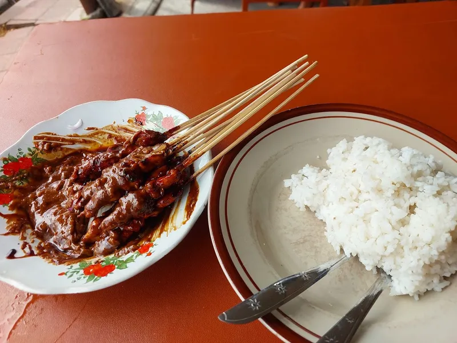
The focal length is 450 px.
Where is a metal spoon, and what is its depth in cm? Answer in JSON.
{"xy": [279, 294], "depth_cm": 30.1}
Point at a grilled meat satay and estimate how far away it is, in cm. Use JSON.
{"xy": [116, 155], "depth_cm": 39.5}
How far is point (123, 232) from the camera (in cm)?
36.6
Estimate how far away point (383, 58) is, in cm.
50.9
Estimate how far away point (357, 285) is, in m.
0.329
